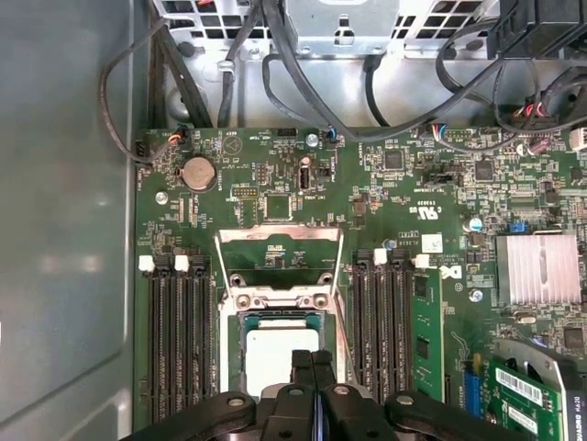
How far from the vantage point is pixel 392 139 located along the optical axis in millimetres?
232

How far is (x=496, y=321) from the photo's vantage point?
0.737 ft

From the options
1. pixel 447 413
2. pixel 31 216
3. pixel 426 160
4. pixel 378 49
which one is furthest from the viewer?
pixel 426 160

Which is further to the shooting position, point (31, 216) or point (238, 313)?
point (238, 313)

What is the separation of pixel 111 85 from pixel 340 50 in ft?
0.418

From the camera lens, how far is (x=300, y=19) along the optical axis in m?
0.151

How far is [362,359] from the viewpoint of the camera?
21.9cm

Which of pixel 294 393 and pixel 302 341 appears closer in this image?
pixel 294 393

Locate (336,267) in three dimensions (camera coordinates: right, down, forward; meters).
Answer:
(0.027, 0.026, 0.222)

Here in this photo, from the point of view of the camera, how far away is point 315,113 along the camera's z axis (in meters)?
0.243

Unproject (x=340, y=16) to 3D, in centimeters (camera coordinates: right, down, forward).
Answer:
(2.1, -8.7, 15.1)

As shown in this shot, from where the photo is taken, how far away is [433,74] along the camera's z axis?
0.820 ft

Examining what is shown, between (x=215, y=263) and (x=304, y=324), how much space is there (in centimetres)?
6.6

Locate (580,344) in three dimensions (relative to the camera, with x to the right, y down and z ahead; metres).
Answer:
(0.179, 0.075, 0.224)

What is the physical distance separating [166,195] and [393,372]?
17.6 cm

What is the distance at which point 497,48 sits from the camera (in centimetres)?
18.5

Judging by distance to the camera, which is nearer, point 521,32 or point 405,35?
point 521,32

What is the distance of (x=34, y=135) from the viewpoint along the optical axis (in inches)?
5.45

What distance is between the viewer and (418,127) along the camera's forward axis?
230mm

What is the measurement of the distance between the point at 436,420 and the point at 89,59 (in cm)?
21.0

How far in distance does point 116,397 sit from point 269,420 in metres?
0.153

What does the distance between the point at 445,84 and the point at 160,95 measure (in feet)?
0.610

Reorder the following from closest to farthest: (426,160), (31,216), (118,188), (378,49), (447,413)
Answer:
(447,413)
(31,216)
(378,49)
(118,188)
(426,160)
